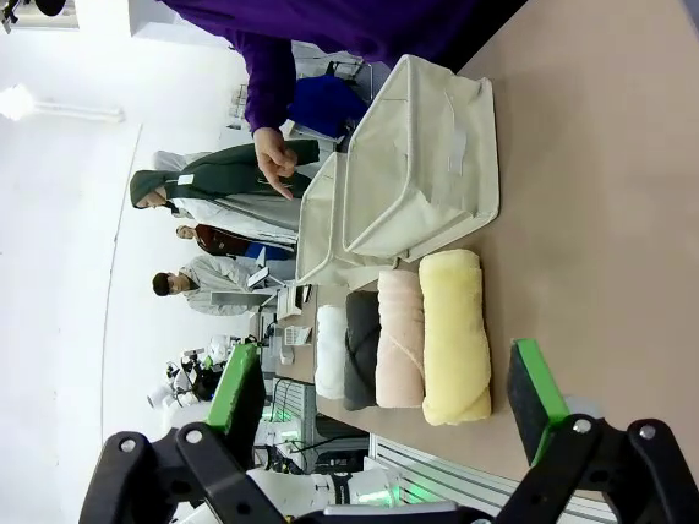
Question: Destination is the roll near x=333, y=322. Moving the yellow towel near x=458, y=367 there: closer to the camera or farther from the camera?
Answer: farther

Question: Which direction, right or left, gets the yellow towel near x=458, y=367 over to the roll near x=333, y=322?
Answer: left

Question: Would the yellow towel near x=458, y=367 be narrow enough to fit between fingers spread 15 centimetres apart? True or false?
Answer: true

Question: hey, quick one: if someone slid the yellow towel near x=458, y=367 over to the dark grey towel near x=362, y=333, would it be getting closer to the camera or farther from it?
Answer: farther

